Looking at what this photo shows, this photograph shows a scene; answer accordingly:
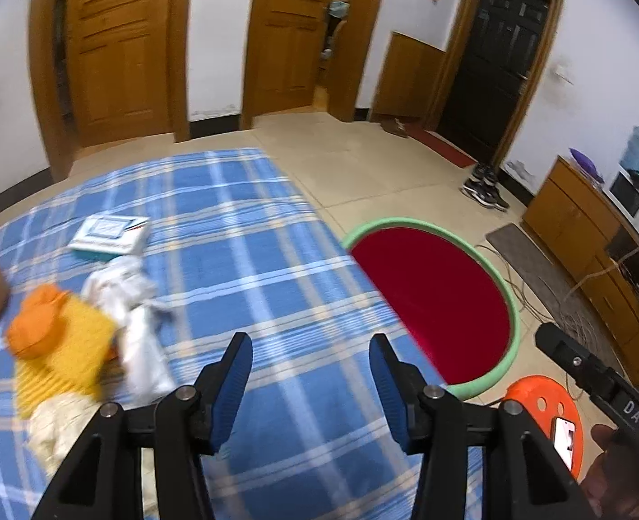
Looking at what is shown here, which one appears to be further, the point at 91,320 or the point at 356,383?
the point at 356,383

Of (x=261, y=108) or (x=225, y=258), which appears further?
(x=261, y=108)

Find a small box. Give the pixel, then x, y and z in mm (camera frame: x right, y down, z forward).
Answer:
(110,235), at (-208, -26, 218)

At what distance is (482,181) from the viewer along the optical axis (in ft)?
5.613

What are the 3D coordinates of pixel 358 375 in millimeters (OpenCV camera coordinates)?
(30, 87, 197)

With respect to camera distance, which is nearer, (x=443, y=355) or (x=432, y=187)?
(x=443, y=355)

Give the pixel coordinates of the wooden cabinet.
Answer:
(588,231)

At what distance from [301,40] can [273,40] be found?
296 mm

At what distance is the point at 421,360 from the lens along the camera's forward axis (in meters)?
0.212

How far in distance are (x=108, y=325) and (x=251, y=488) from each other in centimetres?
14.0

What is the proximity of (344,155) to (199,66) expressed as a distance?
3.536 feet

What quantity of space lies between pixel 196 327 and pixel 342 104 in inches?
92.86

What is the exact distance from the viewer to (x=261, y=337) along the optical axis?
205 millimetres

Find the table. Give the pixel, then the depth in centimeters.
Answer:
[236, 249], 26.1 centimeters

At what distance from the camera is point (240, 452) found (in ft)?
0.472

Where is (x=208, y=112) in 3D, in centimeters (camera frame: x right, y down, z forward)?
(-71.0, -95.5, 150.6)

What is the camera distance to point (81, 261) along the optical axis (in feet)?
0.694

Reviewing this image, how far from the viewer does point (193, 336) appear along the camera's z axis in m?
0.193

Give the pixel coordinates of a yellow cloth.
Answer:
[69,348]

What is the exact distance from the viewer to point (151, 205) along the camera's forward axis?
280 millimetres

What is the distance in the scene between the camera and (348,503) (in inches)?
5.06
